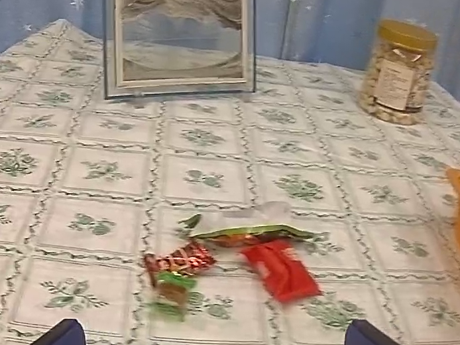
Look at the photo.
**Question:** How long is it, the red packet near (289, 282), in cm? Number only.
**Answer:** 5.4

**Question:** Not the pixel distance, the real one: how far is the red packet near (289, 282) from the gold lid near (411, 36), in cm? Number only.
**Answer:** 46.4

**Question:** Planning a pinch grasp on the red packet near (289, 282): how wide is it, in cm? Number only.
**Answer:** 3.3

